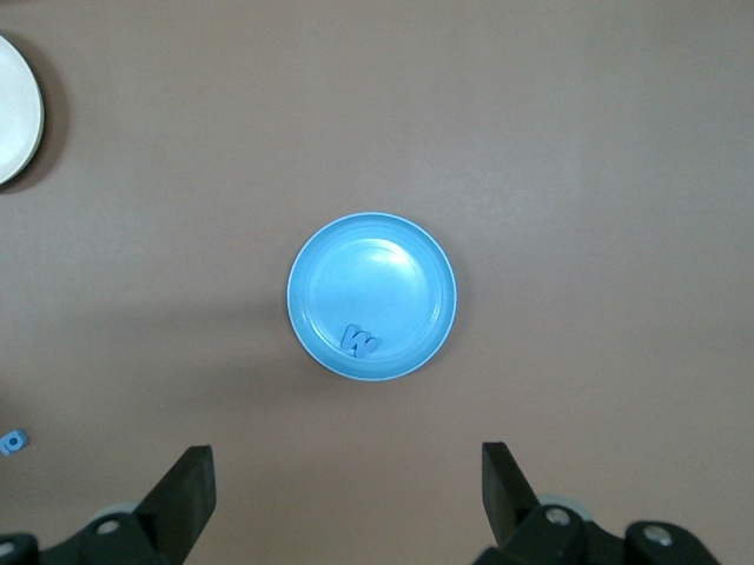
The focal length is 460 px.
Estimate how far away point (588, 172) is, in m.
0.534
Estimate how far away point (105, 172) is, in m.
0.556
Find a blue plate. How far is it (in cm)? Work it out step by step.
Pixel: (408, 266)
Edge pixels: (312, 237), (430, 355)
Size in the image = √((430 − 312)² + (355 − 237)²) = 167 px
Real size ≈ 19.7 cm
Distance = focal length × real size ÷ size in the image = 460 × 19.7 ÷ 167 = 54.3 cm
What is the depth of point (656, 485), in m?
0.563
